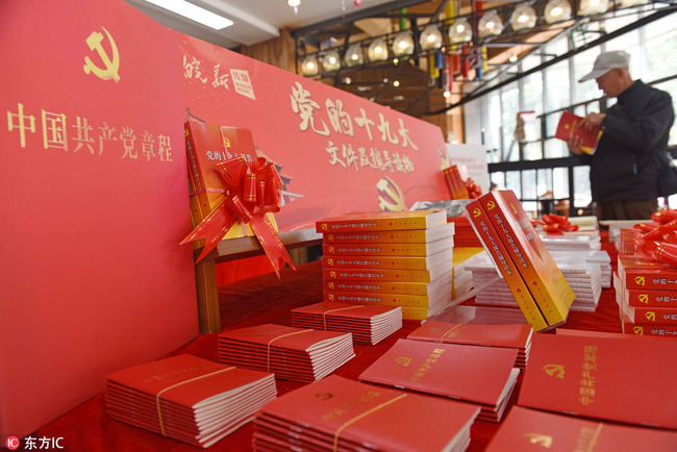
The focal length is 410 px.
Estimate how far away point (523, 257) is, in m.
0.998
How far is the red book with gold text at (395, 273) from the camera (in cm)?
116.3
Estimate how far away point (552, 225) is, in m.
2.201
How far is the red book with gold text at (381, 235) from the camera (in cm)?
115.5
